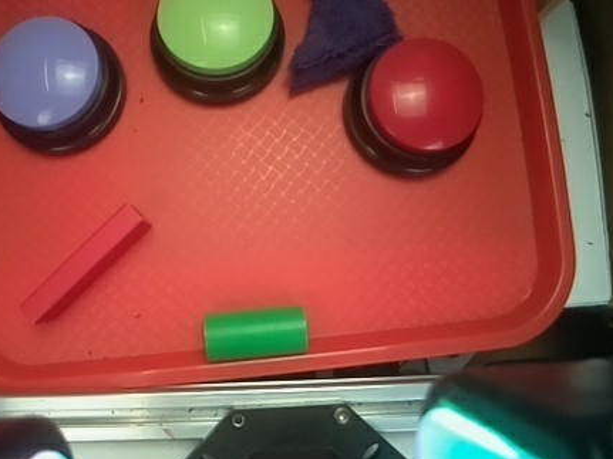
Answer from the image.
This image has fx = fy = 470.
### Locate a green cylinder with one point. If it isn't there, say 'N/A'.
255,334

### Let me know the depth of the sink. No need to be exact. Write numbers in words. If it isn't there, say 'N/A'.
N/A

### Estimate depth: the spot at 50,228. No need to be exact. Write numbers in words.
twenty-eight centimetres

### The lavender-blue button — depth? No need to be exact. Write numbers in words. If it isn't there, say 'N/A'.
twenty-seven centimetres

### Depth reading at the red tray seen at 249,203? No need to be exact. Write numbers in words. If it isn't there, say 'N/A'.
thirty centimetres

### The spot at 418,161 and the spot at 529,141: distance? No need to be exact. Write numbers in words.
nine centimetres

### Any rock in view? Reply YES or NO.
NO

